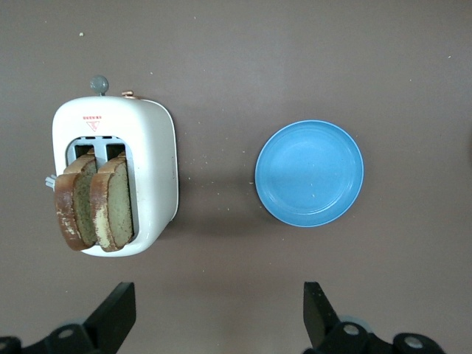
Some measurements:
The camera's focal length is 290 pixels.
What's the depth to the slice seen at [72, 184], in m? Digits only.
0.320
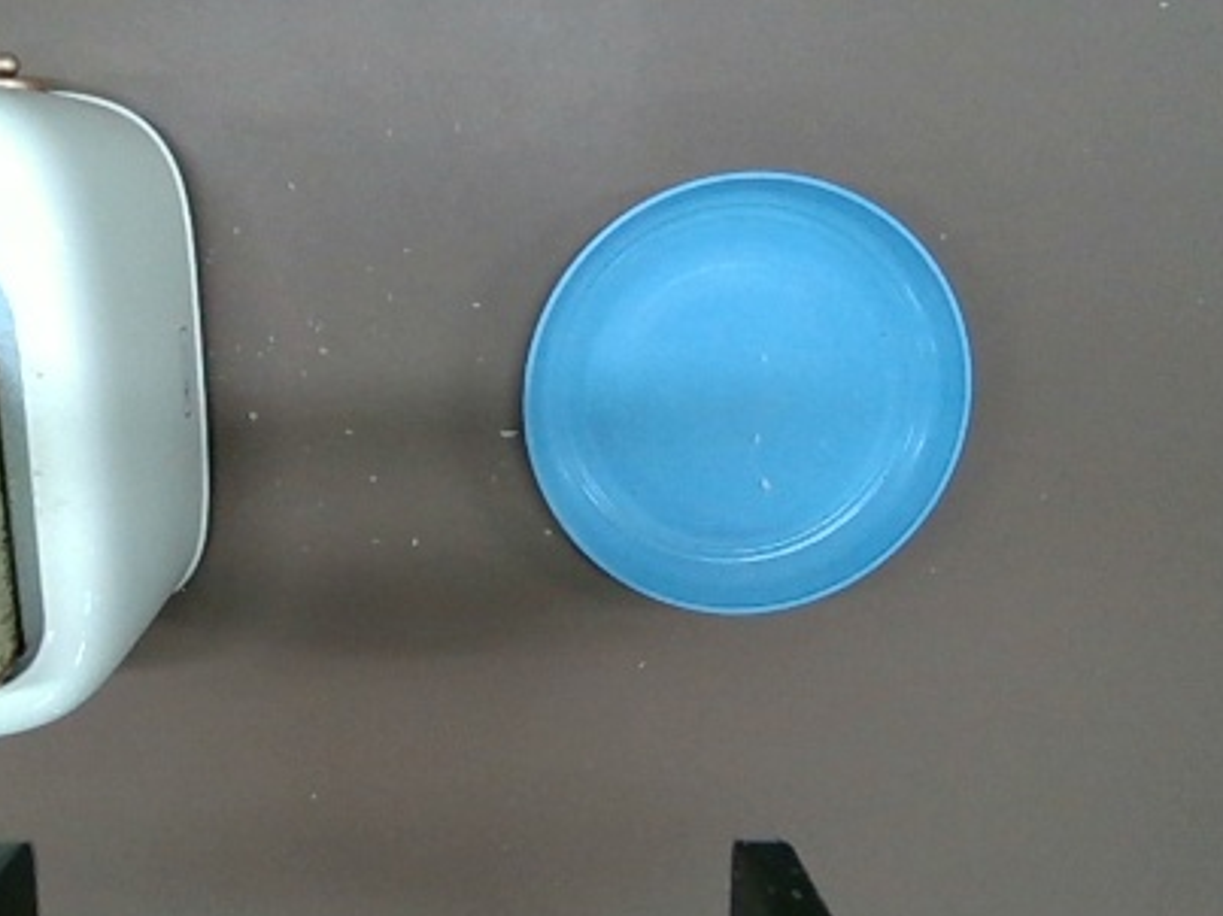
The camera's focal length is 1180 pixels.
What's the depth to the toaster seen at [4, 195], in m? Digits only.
0.364
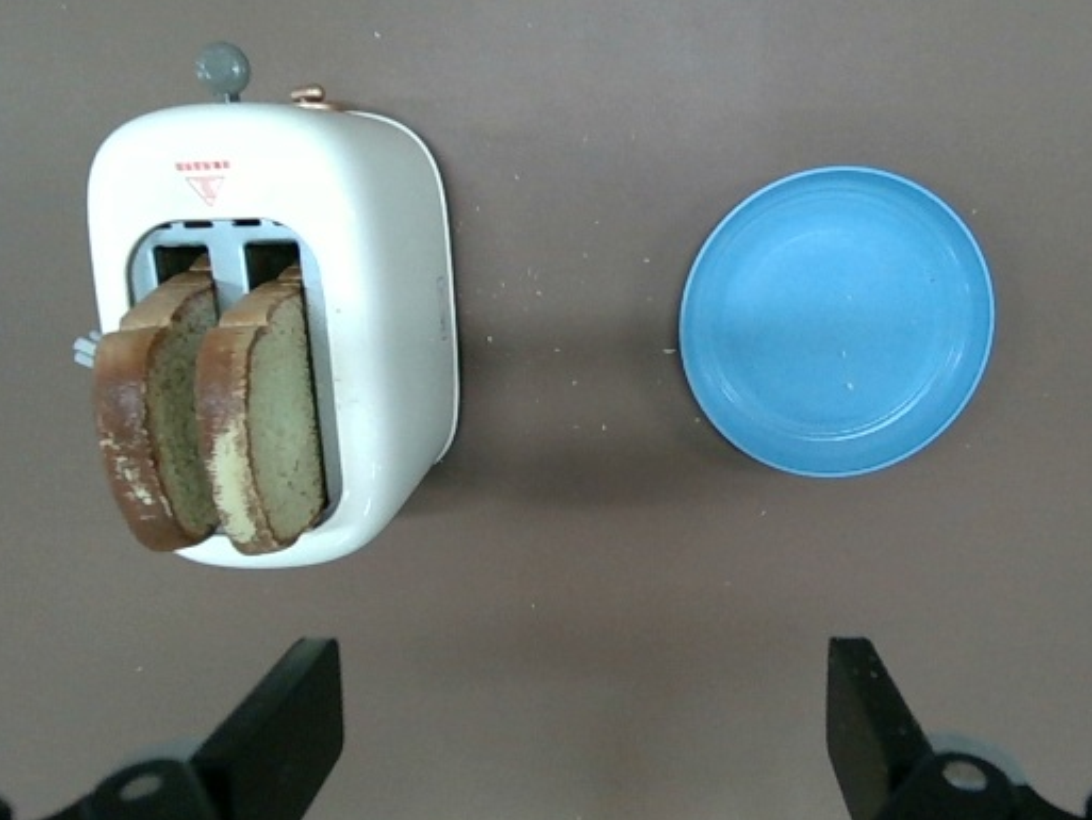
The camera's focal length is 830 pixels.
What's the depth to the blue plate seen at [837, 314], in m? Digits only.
0.535
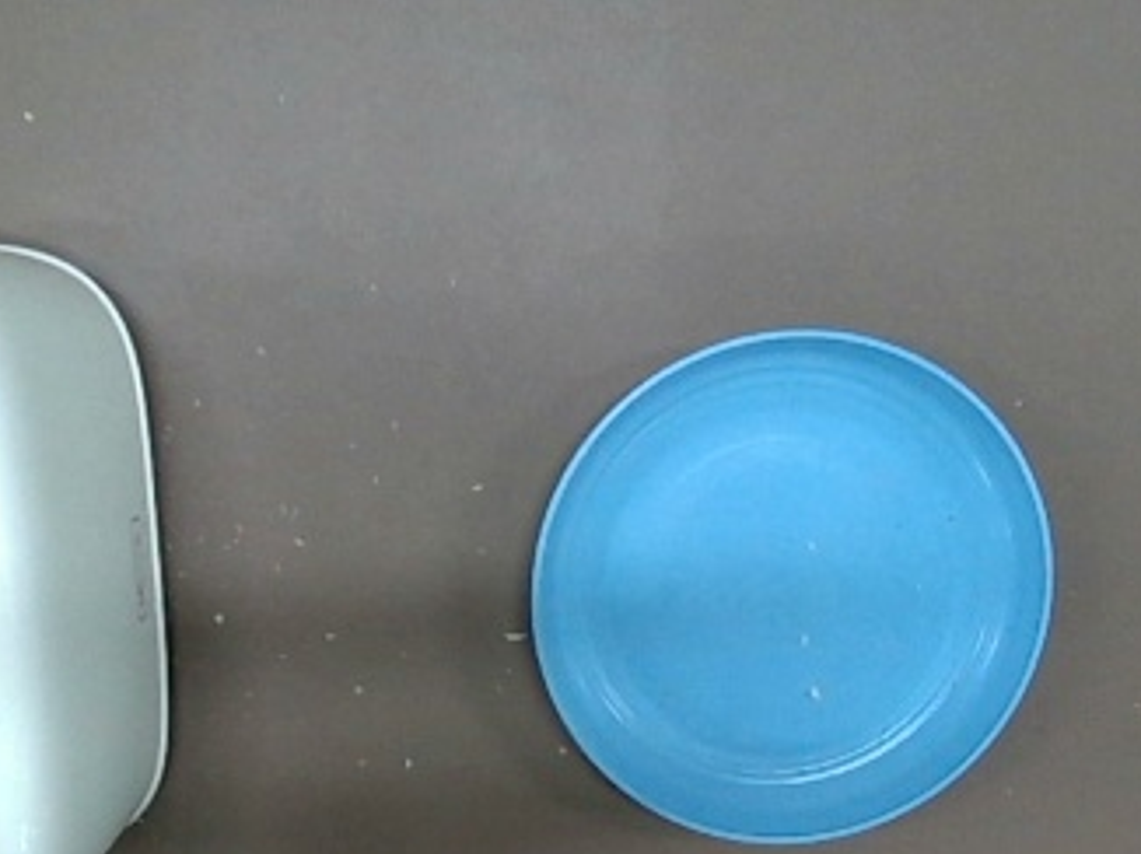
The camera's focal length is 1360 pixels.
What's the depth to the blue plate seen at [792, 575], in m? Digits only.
0.531
